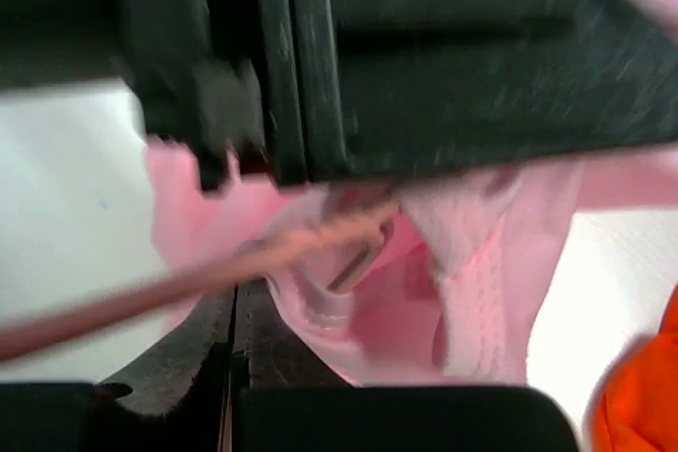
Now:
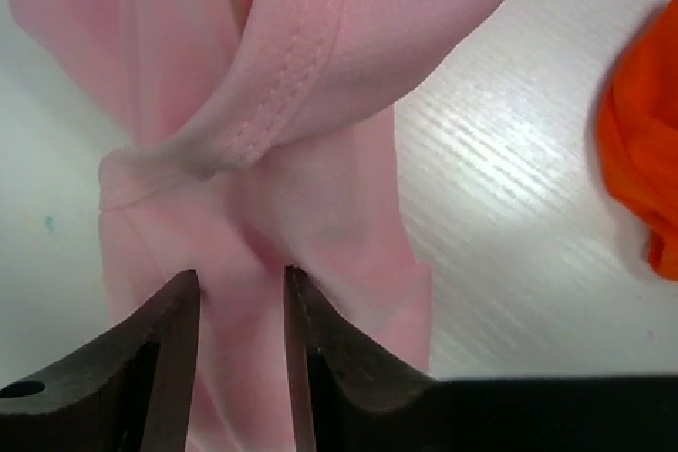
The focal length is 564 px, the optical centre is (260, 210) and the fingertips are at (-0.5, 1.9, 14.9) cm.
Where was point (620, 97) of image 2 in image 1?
[611, 406]
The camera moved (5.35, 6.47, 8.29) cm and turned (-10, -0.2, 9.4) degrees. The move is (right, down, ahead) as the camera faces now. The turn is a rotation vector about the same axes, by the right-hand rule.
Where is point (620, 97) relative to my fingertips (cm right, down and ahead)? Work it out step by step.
Match in image 1: (611, 406)
Lens distortion: small
With the camera's turn undone = (611, 406) rotated by (10, 0.2, -9.4) degrees = (620, 245)
Disparity in y = 245 - 97 = 148 px
Pixels from centre = 245 - 210 = 35 px
Depth = (focal length × move down - pixels from centre × move ahead) / disparity = (564 × 6.47 - 35 × 8.29) / 148 = (3649.08 - 290.15) / 148 = 3358.93 / 148 = 22.7 cm
Right of the camera ≈ 14.7 cm
Down from the camera ≈ -4.6 cm
From the fingertips = (right, down, depth) - fingertips = (14.7, -4.6, 22.7) - (-0.5, 1.9, 14.9) = (15.2, -6.5, 7.8) cm
Between the fingers? no
